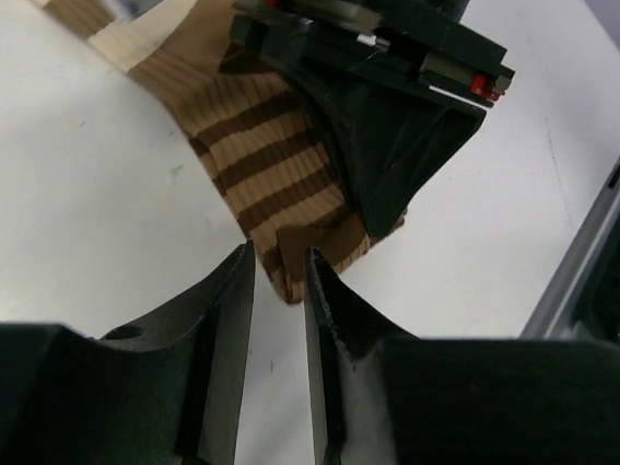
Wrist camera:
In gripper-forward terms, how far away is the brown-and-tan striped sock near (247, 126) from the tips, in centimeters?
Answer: roughly 10.2 cm
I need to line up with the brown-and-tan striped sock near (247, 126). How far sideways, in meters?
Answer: 0.022 m left
